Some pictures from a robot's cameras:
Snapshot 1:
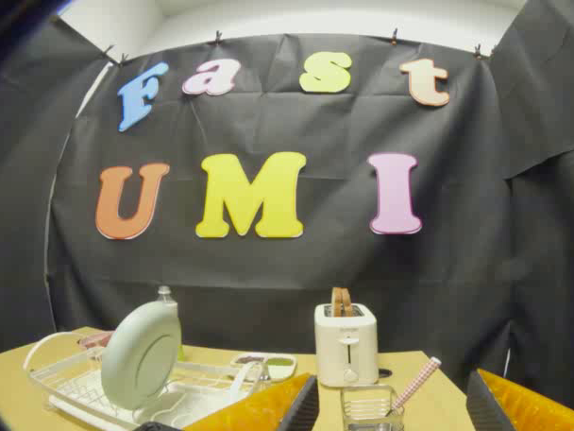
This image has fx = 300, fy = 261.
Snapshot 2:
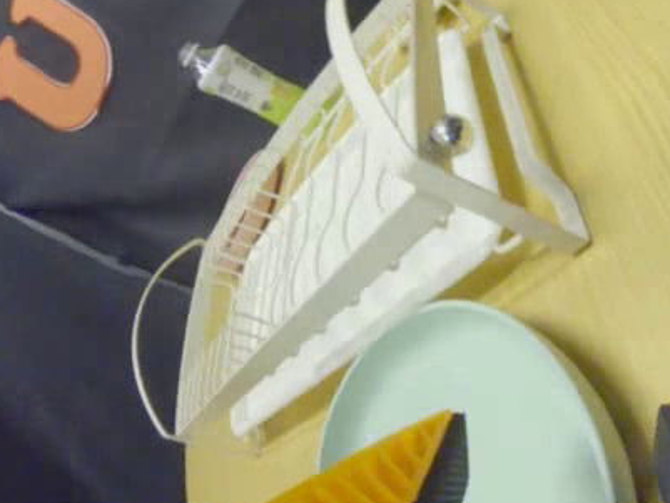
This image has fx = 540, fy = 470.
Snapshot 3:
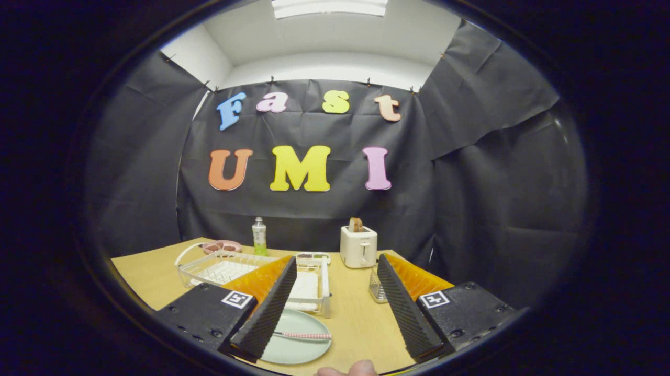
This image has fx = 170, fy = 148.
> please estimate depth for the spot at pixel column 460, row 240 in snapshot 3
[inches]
Looks like 27.6 in.
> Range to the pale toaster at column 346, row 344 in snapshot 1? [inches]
The depth is 20.6 in.
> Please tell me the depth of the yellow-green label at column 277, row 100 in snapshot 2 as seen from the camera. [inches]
Close to 24.1 in.
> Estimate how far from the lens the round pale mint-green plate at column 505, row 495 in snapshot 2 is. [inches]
Somewhere near 6.9 in.
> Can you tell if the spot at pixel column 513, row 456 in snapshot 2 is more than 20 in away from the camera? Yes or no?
no
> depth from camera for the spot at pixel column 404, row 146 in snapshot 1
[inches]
I'd say 38.4 in.
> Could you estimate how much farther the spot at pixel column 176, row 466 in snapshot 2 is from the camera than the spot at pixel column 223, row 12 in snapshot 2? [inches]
My estimate is 5.4 in.
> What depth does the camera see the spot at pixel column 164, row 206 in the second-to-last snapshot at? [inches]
Close to 45.3 in.
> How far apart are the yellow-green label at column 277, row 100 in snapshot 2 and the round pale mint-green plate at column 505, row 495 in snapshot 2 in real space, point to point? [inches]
Looks like 21.5 in.
